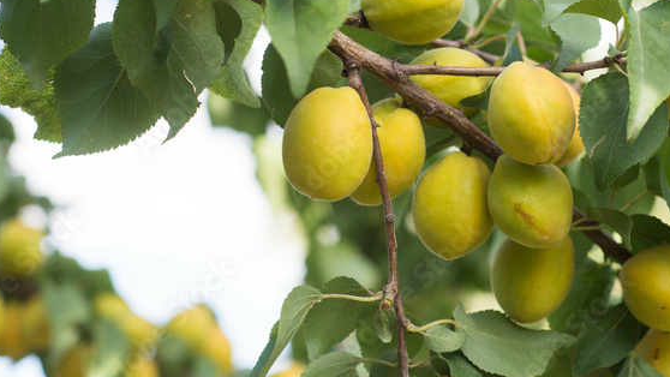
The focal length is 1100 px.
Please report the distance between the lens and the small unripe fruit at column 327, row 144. Looks like 38.6 centimetres.
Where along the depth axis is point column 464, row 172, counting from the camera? Somewhere near 42.4 centimetres.
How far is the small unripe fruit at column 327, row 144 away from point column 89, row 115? Around 9.7 centimetres.
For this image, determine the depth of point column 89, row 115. Depth: 41.1 centimetres.
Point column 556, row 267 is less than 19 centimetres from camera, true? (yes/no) No.
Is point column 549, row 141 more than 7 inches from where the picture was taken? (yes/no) Yes.
